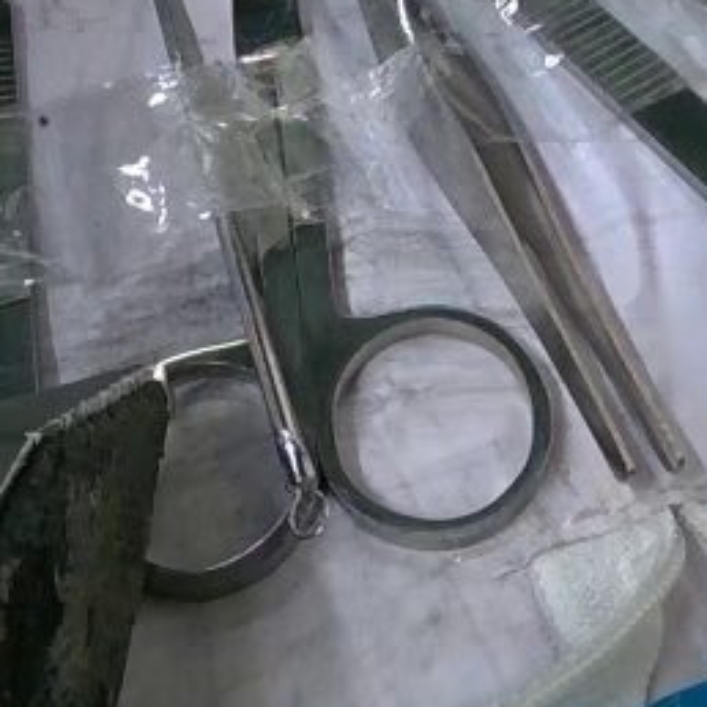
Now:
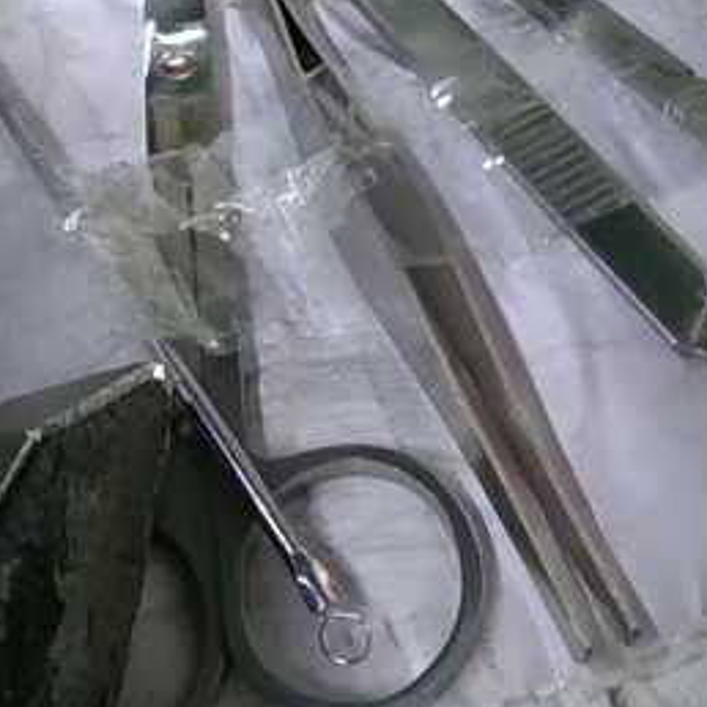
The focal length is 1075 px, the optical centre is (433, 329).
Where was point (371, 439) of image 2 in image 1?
[450, 301]
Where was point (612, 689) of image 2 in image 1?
[674, 505]
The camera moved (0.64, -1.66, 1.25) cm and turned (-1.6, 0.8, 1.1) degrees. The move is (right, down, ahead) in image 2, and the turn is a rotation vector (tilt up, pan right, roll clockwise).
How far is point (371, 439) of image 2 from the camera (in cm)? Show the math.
In image 1: (450, 301)
Lens distortion: small
With the camera's turn undone = (450, 301) rotated by (1.6, -0.8, -1.1) degrees = (434, 271)
Shift in y = 271 - 439 = -168 px
Pixels from centre = 271 - 329 = -58 px
Depth = (focal length * move down - pixels from centre * move ahead) / shift = (1075 * (-1.66) - (-58) * 1.25) / (-168) = (-1784.5 - (-72.5)) / (-168) = -1712 / (-168) = 10.2 cm
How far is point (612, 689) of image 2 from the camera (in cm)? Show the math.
In image 1: (674, 505)
Lens distortion: small
With the camera's turn undone = (674, 505) rotated by (1.6, -0.8, -1.1) degrees = (660, 469)
Shift in y = 469 - 689 = -220 px
Pixels from centre = 469 - 329 = 140 px
Depth = (focal length * move down - pixels from centre * move ahead) / shift = (1075 * (-1.66) - 140 * 1.25) / (-220) = (-1784.5 - 175) / (-220) = -1959.5 / (-220) = 8.9 cm
